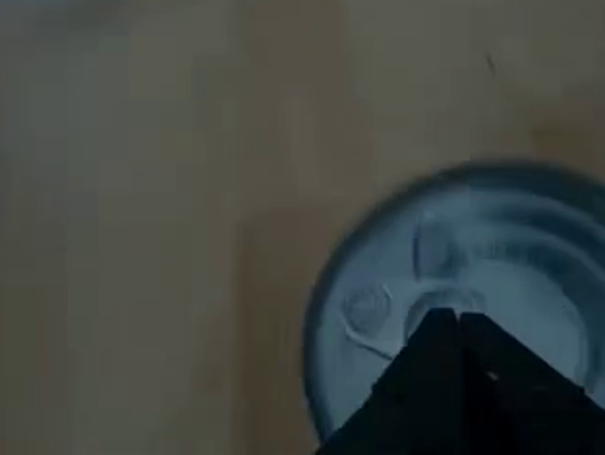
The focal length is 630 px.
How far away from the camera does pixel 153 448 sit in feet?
0.579

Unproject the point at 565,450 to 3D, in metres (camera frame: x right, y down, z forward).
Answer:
(0.026, 0.022, 0.058)

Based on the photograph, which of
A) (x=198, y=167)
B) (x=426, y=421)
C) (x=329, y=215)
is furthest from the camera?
(x=198, y=167)

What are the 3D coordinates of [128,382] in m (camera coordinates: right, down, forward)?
(-0.048, 0.044, 0.188)

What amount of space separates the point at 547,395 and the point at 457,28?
0.549ft

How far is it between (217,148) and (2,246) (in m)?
0.079

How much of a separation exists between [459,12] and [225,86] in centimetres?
8.7

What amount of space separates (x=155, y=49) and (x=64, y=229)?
3.07 inches

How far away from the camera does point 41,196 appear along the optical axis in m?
0.235

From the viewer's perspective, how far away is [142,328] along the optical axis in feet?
0.641

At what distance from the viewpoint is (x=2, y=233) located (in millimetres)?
233

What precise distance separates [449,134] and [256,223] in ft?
0.217

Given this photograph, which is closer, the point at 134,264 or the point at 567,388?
the point at 567,388

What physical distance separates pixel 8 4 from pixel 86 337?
0.566 feet

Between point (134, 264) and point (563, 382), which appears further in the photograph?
point (134, 264)

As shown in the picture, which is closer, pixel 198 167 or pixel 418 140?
pixel 418 140

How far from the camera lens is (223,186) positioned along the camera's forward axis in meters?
0.210

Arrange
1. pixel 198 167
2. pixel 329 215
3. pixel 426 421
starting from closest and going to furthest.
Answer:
pixel 426 421, pixel 329 215, pixel 198 167

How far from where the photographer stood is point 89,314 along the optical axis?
204mm

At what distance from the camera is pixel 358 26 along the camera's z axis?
0.225 m

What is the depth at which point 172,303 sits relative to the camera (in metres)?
0.196

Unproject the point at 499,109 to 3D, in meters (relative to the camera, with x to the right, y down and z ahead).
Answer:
(0.062, -0.037, 0.189)

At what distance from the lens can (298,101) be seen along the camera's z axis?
8.55 inches
